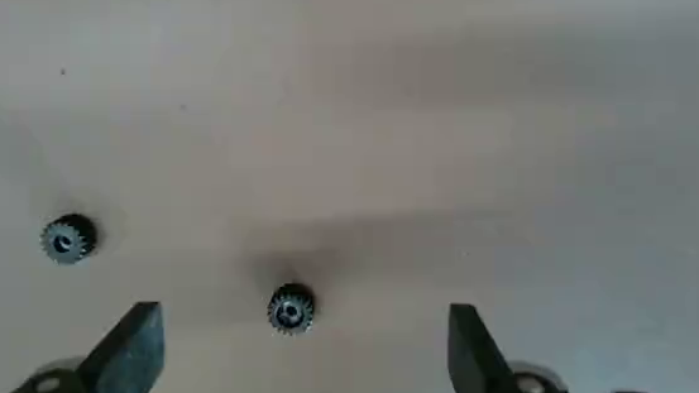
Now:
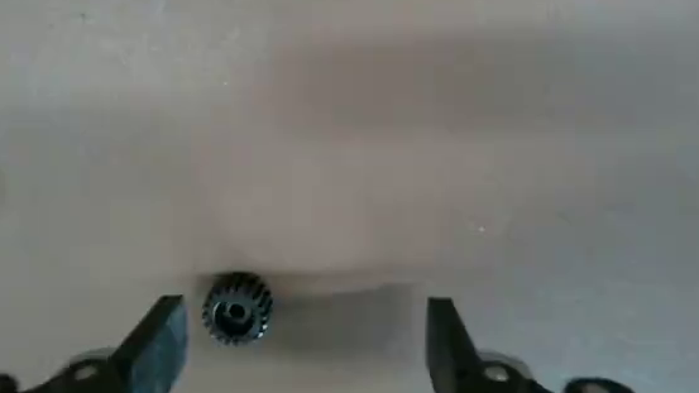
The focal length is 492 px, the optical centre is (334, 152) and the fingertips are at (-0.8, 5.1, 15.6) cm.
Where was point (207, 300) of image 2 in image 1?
[271, 302]
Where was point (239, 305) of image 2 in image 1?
[292, 307]
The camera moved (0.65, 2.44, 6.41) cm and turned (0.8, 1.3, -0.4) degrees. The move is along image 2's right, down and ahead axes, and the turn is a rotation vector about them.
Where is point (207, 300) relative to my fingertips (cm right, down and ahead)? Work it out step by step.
Match in image 1: (271, 302)
Lens distortion: small
Corrected for the turn = (271, 302) rotated by (-0.8, -1.3, 0.4) degrees = (258, 310)
Shift in x = 258 - 207 = 51 px
Pixels from centre = 258 - 334 = -76 px
Depth = (focal length * move right - pixels from centre * move ahead) / shift = (492 * 0.65 - (-76) * 6.41) / 51 = (319.8 - (-487.16)) / 51 = 806.96 / 51 = 15.8 cm
Right of the camera = (x - centre x) * depth / focal length = (207 - 334) * 15.8 / 492 = -4.1 cm
Down from the camera = (y - centre y) * depth / focal length = (300 - 152) * 15.8 / 492 = 4.8 cm
Offset = (right, down, depth) - fingertips = (-4.1, 4.8, 15.8) - (-0.8, 5.1, 15.6) = (-3.3, -0.3, 0.2) cm
If I closed now, would that point be between the fingertips? maybe
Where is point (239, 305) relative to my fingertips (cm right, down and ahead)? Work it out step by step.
Match in image 1: (292, 307)
Lens distortion: small
Corrected for the turn = (292, 307) rotated by (-0.8, -1.3, 0.4) degrees = (279, 315)
Shift in x = 279 - 239 = 40 px
Pixels from centre = 279 - 334 = -55 px
Depth = (focal length * move right - pixels from centre * move ahead) / shift = (492 * 0.65 - (-55) * 6.41) / 40 = (319.8 - (-352.55)) / 40 = 672.35 / 40 = 16.8 cm
Right of the camera = (x - centre x) * depth / focal length = (239 - 334) * 16.8 / 492 = -3.2 cm
Down from the camera = (y - centre y) * depth / focal length = (305 - 152) * 16.8 / 492 = 5.2 cm
Offset = (right, down, depth) - fingertips = (-3.2, 5.2, 16.8) - (-0.8, 5.1, 15.6) = (-2.4, 0.1, 1.2) cm
If I closed now, would that point be between the fingertips? maybe
